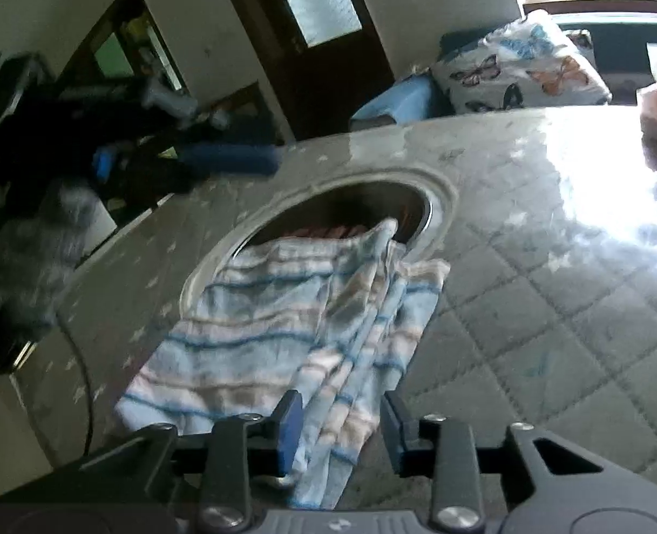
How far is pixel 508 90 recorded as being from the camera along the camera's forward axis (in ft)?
4.249

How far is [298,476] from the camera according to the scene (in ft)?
0.577

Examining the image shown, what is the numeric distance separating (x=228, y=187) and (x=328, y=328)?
0.578m

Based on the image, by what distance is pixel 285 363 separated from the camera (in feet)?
0.781

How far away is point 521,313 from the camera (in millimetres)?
233

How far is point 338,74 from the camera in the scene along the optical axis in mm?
2418

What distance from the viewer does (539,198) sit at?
12.87 inches

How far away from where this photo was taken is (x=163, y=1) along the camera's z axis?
2.425m

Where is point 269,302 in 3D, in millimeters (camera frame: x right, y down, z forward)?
(-45, 27, 307)

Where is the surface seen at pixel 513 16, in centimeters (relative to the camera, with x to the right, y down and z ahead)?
(85.3, -121.3, 149.6)

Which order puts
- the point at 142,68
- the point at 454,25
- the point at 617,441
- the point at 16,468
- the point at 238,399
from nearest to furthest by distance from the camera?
the point at 617,441 → the point at 238,399 → the point at 16,468 → the point at 454,25 → the point at 142,68

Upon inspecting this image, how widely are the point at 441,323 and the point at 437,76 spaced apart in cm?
160.6

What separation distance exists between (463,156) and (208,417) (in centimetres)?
40.4

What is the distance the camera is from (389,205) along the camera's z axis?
1.411ft

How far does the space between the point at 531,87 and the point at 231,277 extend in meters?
1.393

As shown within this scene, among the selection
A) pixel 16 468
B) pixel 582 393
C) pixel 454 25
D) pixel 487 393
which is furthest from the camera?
pixel 454 25

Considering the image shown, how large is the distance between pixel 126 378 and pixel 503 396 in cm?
33.8

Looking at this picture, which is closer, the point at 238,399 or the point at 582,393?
the point at 582,393

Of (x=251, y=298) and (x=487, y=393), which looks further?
(x=251, y=298)

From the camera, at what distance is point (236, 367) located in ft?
0.840

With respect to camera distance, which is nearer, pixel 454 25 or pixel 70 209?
pixel 70 209

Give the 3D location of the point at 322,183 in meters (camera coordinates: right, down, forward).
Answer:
(-0.009, -0.118, 0.562)

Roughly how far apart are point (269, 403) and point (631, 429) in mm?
195
